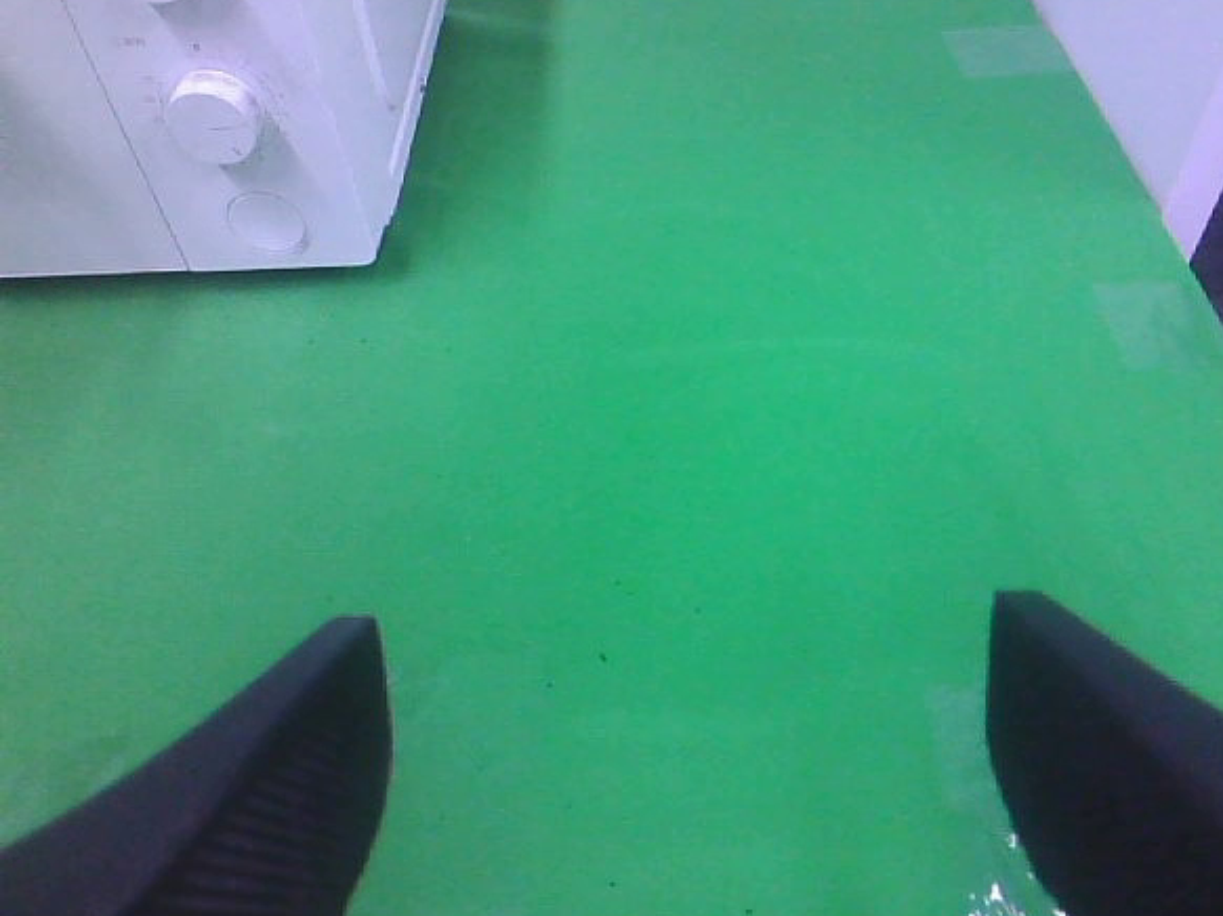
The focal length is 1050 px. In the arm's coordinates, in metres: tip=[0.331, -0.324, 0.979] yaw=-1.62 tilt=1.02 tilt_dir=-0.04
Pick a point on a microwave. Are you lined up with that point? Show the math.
Microwave: at (127, 146)
Where the gripper would land if lowered straight down: below the picture
Error right in the picture ≈ -0.237 m
Error up in the picture ≈ 0.330 m
Picture right, in the arm's axes = (cos(yaw), sin(yaw)) = (cos(-1.62), sin(-1.62)) = (-0.049, -0.999)
Picture up, in the arm's axes = (-sin(yaw), cos(yaw)) = (0.999, -0.049)
Move = error right · picture right + error up · picture up = -0.237 · (-0.049, -0.999) + 0.330 · (0.999, -0.049) = (0.341, 0.221) m
New position = tip + move = (0.331, -0.324) + (0.341, 0.221) = (0.672, -0.103) m
Length of the move = √(0.341² + 0.221²) = 0.406 m
Lined up (within 0.02 m)? 0.406 ≥ 0.02, so no
